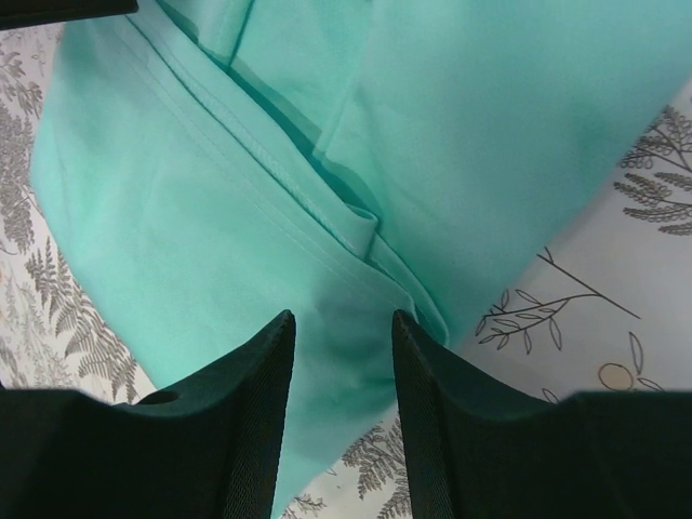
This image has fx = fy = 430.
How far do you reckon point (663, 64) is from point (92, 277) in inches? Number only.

10.1

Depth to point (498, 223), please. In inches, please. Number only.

5.0

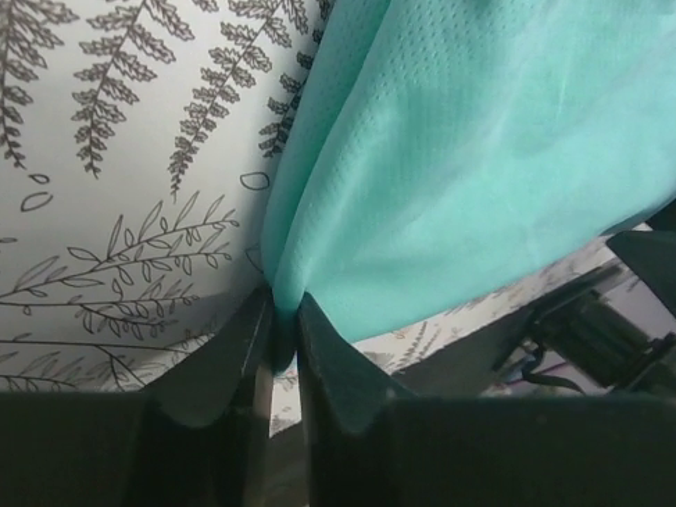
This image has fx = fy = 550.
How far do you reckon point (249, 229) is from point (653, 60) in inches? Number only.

5.9

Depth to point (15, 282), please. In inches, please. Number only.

3.6

